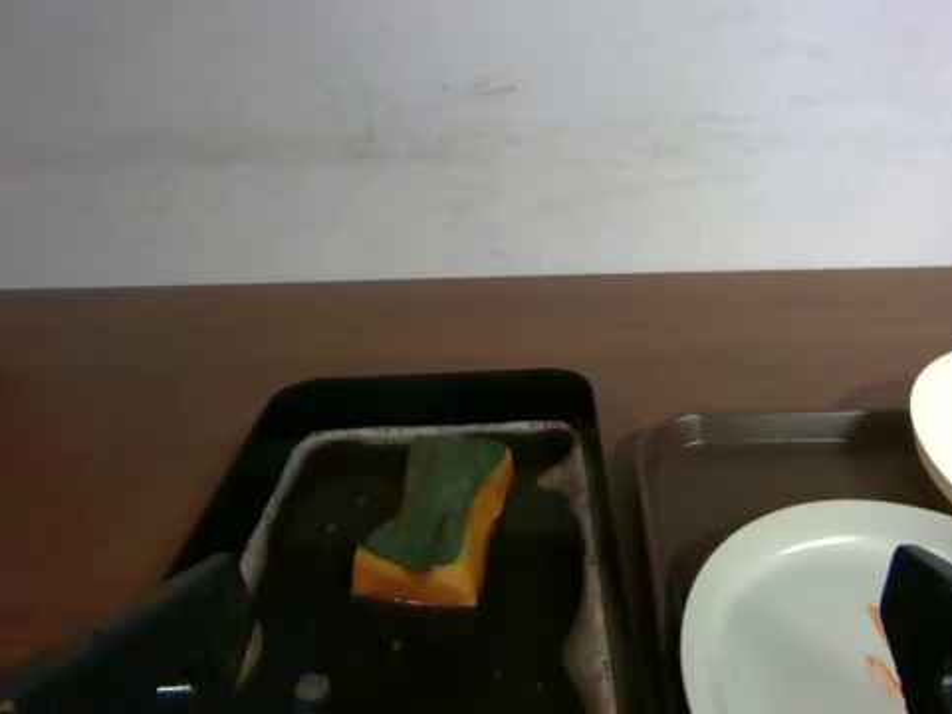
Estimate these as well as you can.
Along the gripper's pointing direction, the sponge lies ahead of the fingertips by 14.6 cm.
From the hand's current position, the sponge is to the left.
